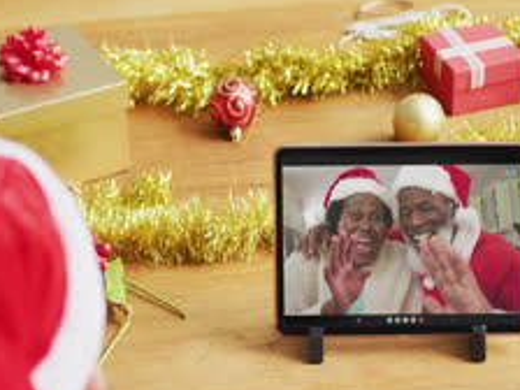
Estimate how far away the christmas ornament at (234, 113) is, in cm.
137.1
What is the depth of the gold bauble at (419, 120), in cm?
135.3
